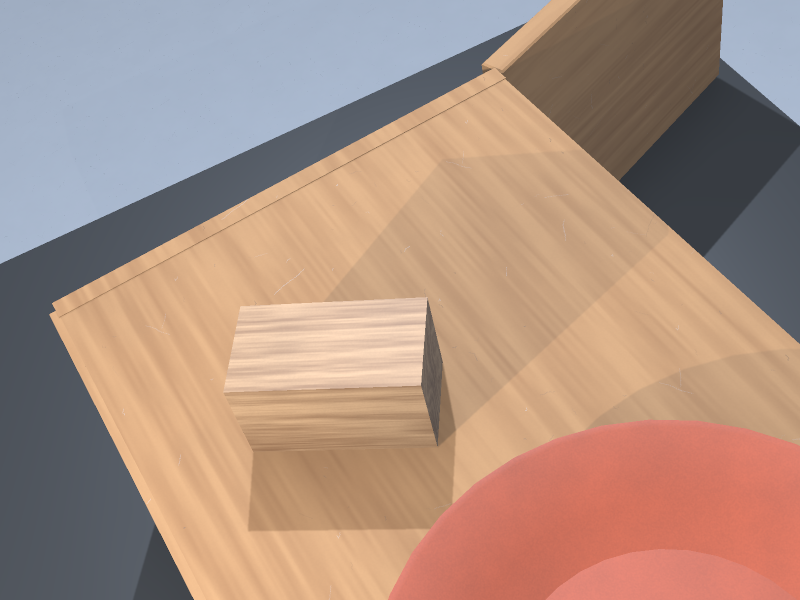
(1) What's the block near column 336, row 375's width?
Solution: 6.0 centimeters
(2) I want to know how far the block near column 336, row 375 is from the camera.
Solution: 44.0 centimeters
(3) Estimate the actual length of the block near column 336, row 375.
Solution: 8.7 centimeters
